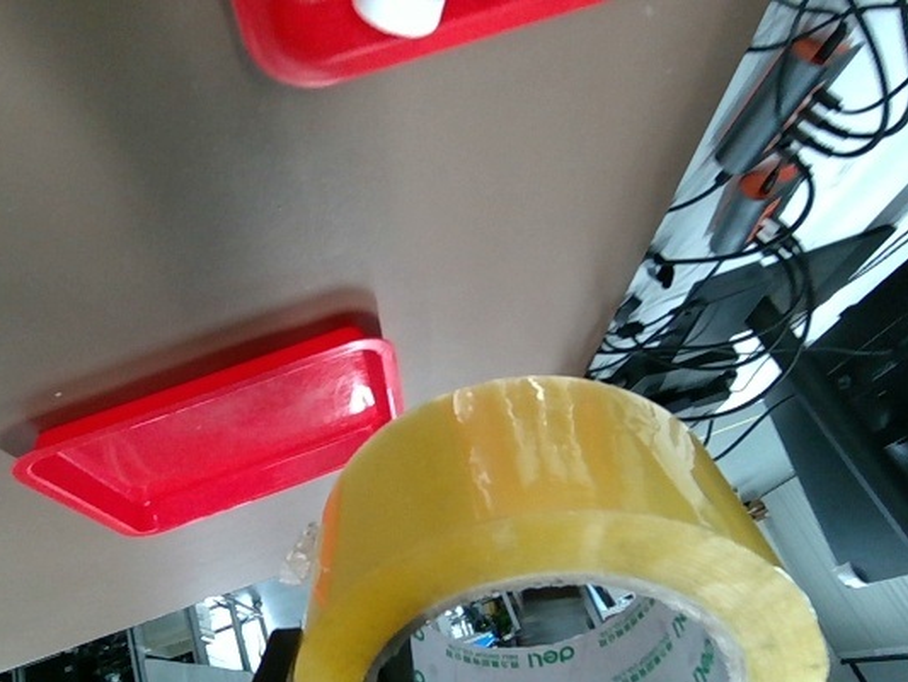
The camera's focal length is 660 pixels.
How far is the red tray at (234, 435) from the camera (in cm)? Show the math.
Physical span ~ 34.0 cm
Opposite edges: (53, 499), (397, 379)
Span in the image = sqrt((397 - 53)**2 + (499 - 379)**2) = 364 px
Distance = focal length * physical span / span in the image = 660 * 34.0 / 364 = 61.6 cm
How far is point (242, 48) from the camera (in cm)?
31.6
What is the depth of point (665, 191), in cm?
54.0
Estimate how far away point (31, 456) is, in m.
0.548
